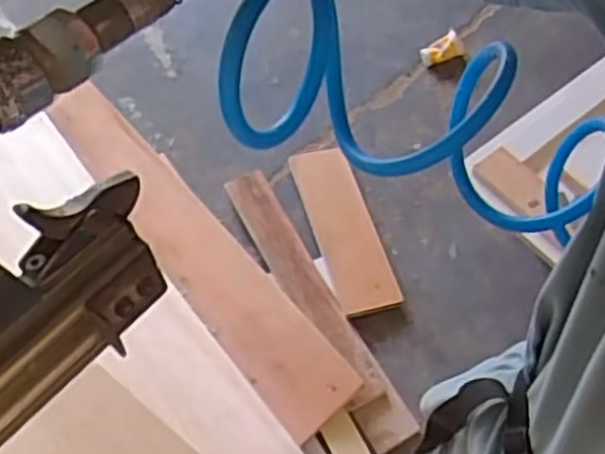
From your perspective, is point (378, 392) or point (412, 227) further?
point (412, 227)

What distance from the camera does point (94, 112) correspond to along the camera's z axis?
1.720m

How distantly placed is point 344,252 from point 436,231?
189 mm

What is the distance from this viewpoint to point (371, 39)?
1808 millimetres

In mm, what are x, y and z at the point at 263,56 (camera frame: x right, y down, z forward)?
(-83, -371, 1762)

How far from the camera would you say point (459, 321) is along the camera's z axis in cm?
154.2

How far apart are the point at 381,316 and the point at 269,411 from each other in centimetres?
27.9

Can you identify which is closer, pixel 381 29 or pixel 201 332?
pixel 201 332

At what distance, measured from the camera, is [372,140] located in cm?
172.1

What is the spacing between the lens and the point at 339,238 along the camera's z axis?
159.6 centimetres

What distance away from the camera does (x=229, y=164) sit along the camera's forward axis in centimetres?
170.6

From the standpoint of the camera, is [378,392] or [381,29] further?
[381,29]

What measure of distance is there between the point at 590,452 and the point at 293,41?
1.485 metres

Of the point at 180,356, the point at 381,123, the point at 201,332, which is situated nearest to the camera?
the point at 180,356

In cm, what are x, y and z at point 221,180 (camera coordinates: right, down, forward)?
(-16.8, -9.6, 169.4)

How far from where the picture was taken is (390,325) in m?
1.513

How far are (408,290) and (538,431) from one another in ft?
3.504

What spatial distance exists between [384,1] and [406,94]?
0.848 feet

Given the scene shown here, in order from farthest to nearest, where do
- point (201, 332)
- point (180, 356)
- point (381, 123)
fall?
point (381, 123)
point (201, 332)
point (180, 356)

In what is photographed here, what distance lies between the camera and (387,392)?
1.429 m

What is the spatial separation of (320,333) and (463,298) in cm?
29.5

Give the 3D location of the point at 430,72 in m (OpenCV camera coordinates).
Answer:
(0.277, -0.335, 1.743)

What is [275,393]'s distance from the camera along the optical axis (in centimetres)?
143.7
